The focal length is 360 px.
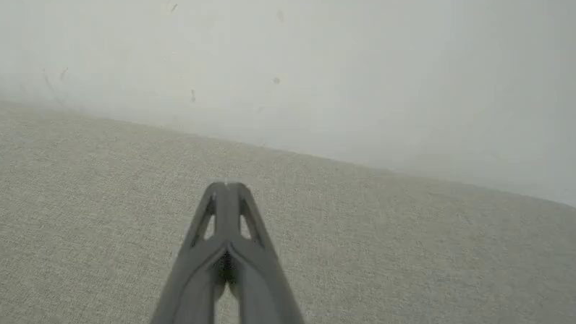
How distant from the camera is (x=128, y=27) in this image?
484 mm

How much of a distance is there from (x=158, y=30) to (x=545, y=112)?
0.525m

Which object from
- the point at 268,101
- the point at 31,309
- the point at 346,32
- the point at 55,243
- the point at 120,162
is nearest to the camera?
the point at 31,309

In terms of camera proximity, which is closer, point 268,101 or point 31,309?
point 31,309

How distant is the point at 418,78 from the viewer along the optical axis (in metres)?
0.492

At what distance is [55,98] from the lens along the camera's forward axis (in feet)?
1.875

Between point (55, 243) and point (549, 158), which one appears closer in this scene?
point (55, 243)

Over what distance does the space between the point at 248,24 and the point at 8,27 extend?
0.401 m

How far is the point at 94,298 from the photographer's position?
222 mm

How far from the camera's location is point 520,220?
0.409 meters

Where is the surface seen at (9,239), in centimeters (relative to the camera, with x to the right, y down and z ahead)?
(-21.0, 6.0, 24.0)

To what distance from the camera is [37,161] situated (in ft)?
1.054

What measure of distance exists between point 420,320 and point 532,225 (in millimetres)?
214

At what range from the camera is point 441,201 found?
40.6 cm

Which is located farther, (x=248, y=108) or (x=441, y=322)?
(x=248, y=108)

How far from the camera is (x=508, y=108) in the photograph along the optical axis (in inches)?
19.90

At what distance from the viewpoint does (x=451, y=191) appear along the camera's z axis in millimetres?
431

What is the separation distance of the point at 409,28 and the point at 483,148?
209 mm

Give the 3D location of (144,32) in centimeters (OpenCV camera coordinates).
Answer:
(-20.9, -18.9, 48.8)

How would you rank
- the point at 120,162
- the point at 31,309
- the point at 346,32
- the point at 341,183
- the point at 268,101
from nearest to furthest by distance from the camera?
the point at 31,309 < the point at 120,162 < the point at 341,183 < the point at 346,32 < the point at 268,101

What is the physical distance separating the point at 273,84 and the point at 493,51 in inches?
10.74

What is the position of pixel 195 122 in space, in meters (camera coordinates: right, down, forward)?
(-0.154, -0.065, 0.571)

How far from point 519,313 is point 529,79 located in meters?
0.308
